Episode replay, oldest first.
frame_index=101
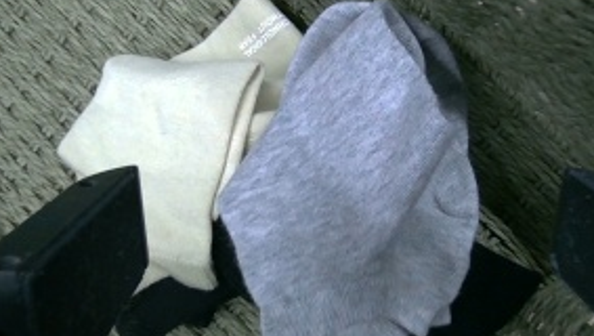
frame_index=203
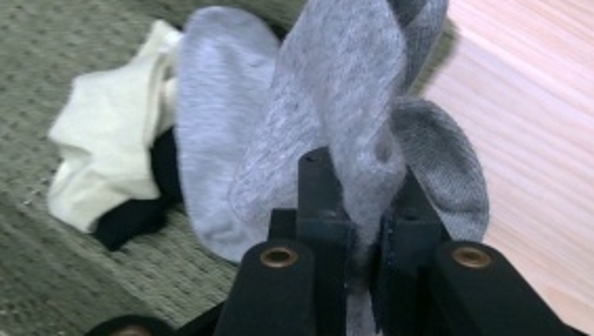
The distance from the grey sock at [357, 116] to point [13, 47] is thirty-five centimetres.
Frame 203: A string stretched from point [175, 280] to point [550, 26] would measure thirty-one centimetres.
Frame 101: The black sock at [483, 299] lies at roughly seventeen centimetres from the camera.
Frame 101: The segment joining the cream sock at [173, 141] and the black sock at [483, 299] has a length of thirteen centimetres.
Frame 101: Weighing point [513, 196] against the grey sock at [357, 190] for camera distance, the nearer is the grey sock at [357, 190].
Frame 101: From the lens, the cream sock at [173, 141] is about seventeen centimetres away.
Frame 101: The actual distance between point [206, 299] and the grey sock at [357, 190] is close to nine centimetres.
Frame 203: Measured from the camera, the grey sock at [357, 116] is eight centimetres away.
